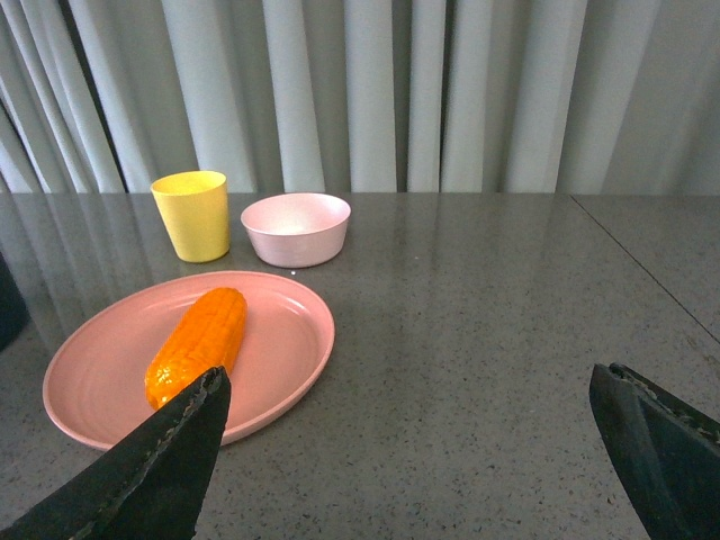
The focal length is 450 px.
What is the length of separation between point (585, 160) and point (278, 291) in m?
0.534

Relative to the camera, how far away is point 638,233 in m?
0.556

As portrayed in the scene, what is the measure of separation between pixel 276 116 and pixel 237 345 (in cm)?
44.0

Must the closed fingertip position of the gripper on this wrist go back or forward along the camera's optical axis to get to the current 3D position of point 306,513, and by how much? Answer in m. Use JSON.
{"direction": "forward", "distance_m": 0.143}

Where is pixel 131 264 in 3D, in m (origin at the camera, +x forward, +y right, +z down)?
(0.502, -0.259, -0.012)

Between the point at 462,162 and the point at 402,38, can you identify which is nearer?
the point at 402,38

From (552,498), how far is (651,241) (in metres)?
0.413

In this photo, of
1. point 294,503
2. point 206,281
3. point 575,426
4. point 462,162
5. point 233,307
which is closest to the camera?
point 294,503

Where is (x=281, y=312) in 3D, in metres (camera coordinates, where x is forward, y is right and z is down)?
(0.397, -0.070, 0.033)

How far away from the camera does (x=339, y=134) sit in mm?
683

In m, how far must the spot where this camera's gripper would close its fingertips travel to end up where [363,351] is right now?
0.266

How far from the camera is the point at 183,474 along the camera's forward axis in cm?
7.9

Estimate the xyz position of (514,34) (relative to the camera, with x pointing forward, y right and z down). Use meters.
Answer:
(0.600, 0.208, -0.326)

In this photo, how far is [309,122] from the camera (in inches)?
25.65

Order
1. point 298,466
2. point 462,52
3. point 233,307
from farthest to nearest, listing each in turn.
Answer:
1. point 462,52
2. point 233,307
3. point 298,466

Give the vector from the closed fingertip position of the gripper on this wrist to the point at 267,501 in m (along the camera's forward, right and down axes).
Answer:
(0.149, -0.060, 0.104)

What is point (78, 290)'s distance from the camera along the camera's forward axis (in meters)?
0.455

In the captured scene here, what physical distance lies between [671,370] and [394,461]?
0.755 ft

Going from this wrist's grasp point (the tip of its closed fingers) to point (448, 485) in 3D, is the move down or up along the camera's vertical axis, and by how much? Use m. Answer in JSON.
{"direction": "down", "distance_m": 0.099}

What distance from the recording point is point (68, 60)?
23.33 inches

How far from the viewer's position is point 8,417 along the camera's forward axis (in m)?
0.308

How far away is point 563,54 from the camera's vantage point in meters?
0.589

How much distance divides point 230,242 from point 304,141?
0.702ft

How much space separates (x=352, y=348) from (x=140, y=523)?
0.303 metres

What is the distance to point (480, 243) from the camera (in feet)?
1.762

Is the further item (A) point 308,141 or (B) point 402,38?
(A) point 308,141
